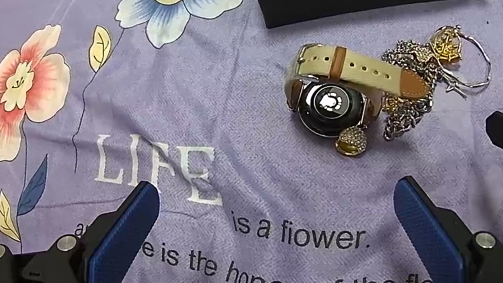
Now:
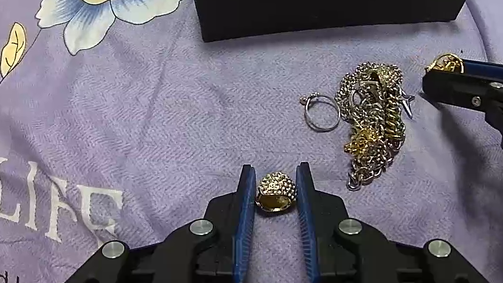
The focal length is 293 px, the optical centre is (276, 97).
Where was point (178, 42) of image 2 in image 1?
[246, 30]
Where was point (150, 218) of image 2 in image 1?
[235, 165]
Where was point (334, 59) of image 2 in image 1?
[373, 37]
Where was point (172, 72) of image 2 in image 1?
[245, 56]
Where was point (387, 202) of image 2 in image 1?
[414, 150]
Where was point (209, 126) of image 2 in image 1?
[277, 95]
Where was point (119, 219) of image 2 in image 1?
[212, 168]
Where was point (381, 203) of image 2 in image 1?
[409, 151]
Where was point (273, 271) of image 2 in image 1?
[326, 202]
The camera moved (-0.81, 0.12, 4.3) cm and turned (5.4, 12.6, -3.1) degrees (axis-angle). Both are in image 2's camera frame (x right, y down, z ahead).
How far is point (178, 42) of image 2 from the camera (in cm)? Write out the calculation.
Same point in image 1: (246, 30)
Lens distortion: too large to triangulate
Estimated depth ≈ 16.7 cm
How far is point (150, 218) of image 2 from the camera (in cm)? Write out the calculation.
Same point in image 1: (235, 165)
Lens distortion: too large to triangulate
Estimated depth ≈ 10.8 cm
